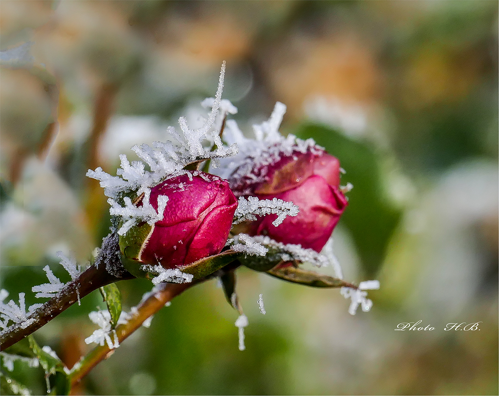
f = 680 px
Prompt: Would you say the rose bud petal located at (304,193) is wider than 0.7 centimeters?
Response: yes

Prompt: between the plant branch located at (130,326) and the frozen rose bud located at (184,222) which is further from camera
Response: the plant branch

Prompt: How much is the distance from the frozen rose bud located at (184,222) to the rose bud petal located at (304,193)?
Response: 2.6 centimeters

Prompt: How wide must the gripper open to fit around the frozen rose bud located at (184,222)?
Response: 1.8 centimeters

